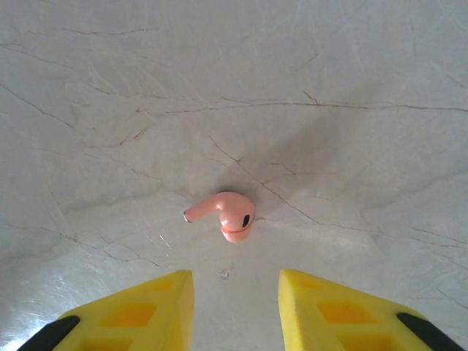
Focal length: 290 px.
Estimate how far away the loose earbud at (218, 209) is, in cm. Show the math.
Physical size: about 2.5 cm
Edge pixels: (200, 201), (251, 225)
Size in pixels = sqrt((251 - 200)^2 + (225 - 201)^2) = 56 px
Depth = focal length * physical size / size in pixels = 290 * 2.5 / 56 = 12.9 cm
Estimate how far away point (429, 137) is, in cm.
10.3
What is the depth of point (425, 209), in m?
0.112
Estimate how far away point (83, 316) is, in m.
0.064
